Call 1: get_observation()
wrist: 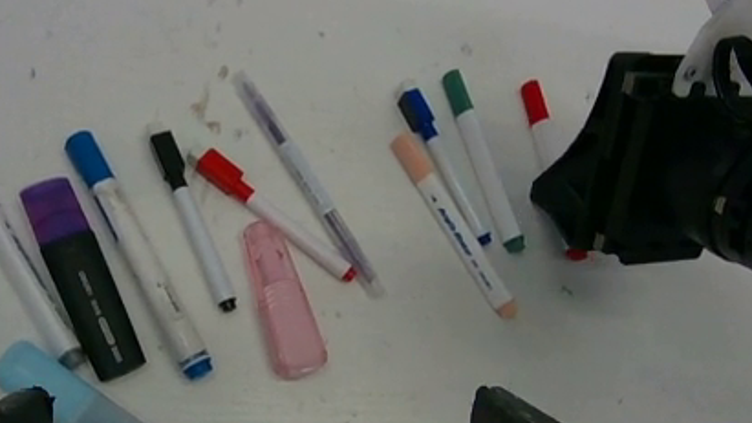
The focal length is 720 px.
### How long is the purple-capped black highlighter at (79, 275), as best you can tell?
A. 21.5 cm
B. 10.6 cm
B

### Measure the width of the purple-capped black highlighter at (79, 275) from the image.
2.7 cm.

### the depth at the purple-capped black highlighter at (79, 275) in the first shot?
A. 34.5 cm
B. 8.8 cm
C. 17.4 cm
A

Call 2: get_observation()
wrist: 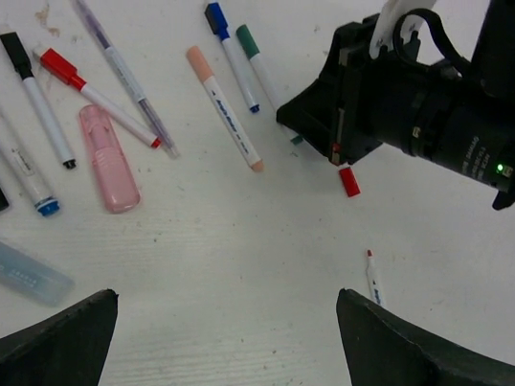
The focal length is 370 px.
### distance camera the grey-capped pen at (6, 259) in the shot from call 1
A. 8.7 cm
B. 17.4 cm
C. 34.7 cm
C

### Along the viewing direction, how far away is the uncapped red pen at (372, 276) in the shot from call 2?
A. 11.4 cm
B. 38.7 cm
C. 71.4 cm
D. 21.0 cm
B

